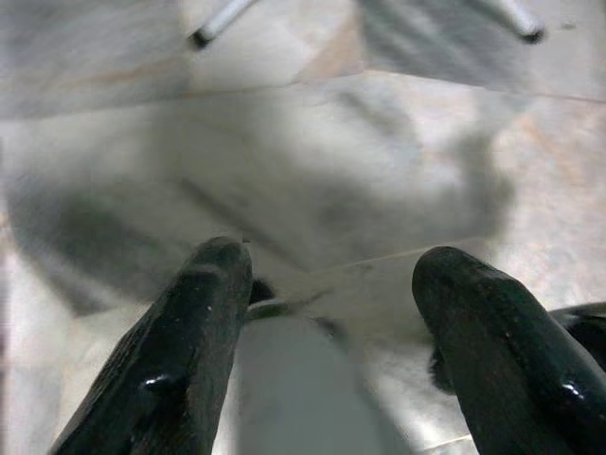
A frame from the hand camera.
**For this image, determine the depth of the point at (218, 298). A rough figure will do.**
The point at (218, 298) sits about 70 millimetres away.

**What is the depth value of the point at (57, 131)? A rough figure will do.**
It's roughly 635 millimetres from the lens.

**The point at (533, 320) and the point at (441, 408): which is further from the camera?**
The point at (441, 408), it's more distant.

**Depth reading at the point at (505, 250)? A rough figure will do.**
It's roughly 670 millimetres from the lens.

